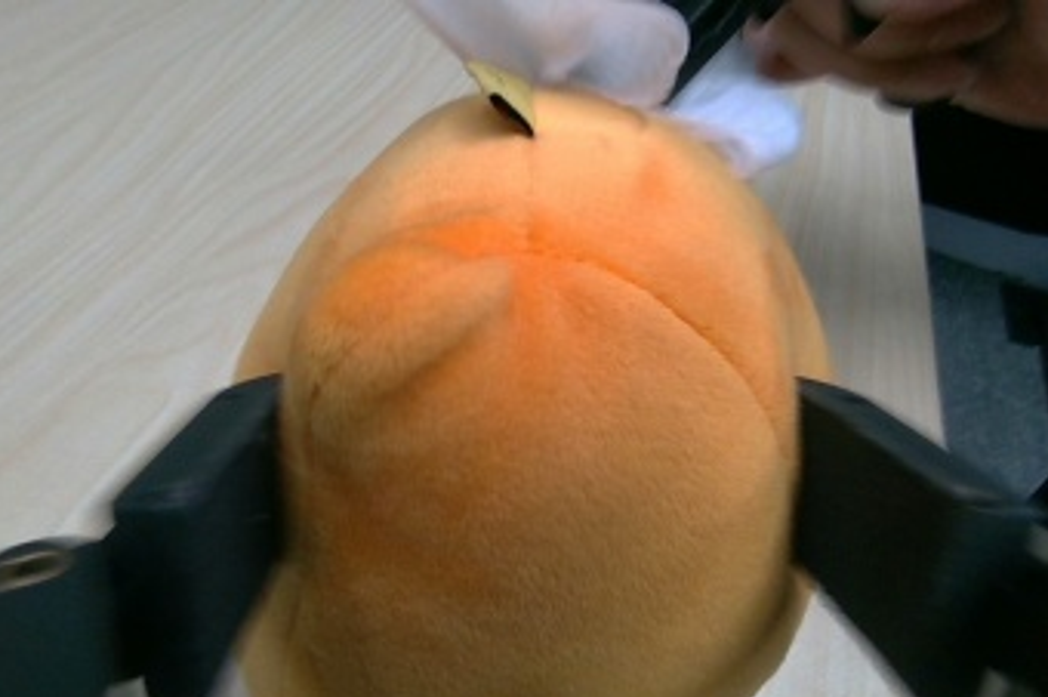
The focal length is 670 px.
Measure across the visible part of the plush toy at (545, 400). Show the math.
Physical size ≈ 6.5 cm
Endpoints: (282, 400), (796, 400)
Size in pixels = 796 - 282 = 514 px
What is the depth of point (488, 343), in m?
0.074
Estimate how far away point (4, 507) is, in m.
0.182
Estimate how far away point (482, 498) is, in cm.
7.3
